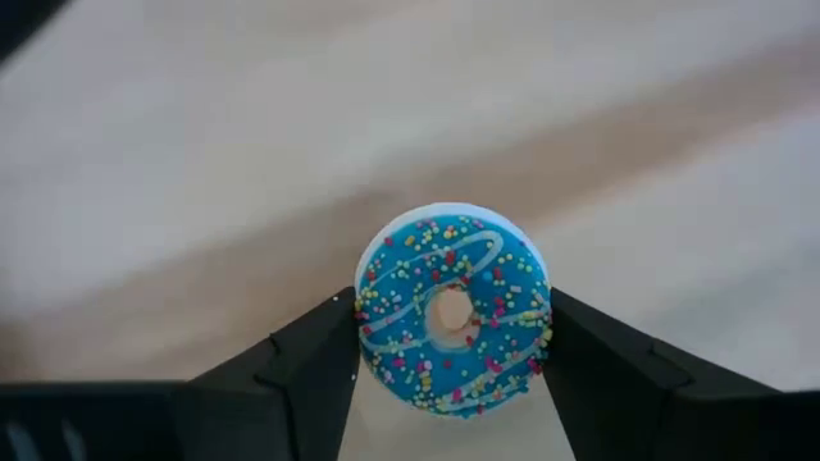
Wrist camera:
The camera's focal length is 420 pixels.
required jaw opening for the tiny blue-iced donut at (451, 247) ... 4.3cm
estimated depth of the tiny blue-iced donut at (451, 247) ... 8.9cm
